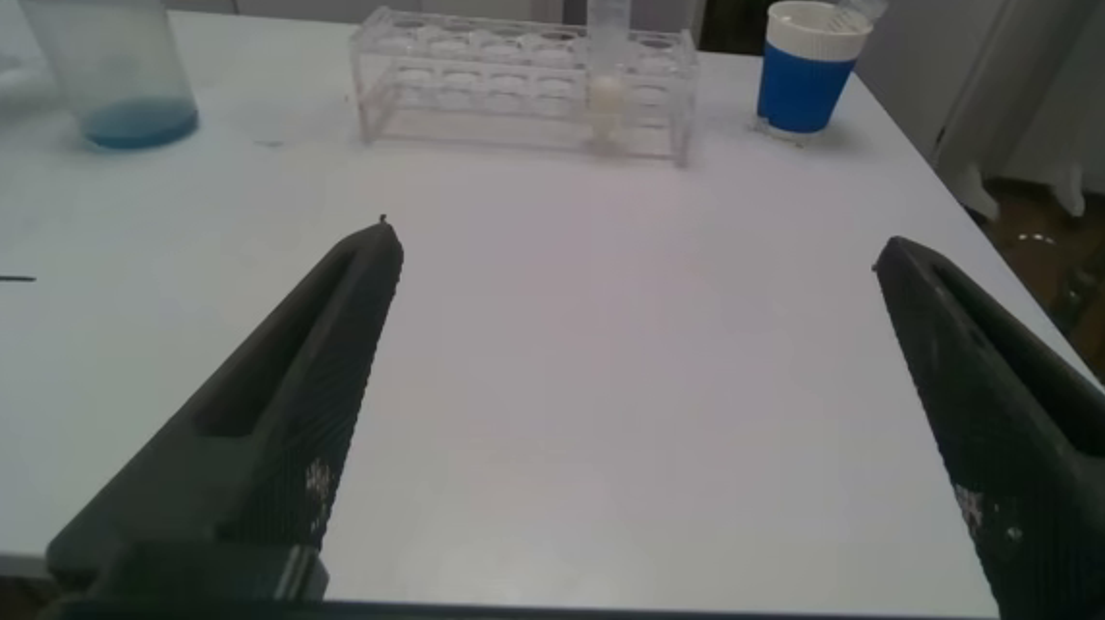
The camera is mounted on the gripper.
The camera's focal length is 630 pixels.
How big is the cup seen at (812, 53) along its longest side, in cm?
10.8 centimeters
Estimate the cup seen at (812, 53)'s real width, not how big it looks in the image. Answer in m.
0.063 meters
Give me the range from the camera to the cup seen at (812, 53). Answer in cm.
45.4 centimeters
